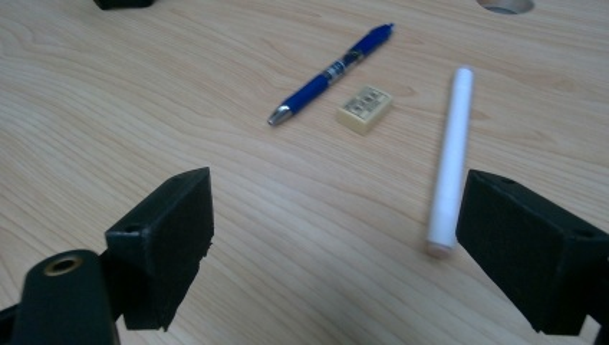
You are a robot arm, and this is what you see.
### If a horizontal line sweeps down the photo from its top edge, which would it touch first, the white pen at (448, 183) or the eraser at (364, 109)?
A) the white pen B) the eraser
B) the eraser

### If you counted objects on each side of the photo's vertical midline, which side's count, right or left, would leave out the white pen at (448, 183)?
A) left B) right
A) left

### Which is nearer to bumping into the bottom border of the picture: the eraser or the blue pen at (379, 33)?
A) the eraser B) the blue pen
A) the eraser

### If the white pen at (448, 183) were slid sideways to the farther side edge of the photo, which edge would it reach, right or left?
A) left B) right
A) left

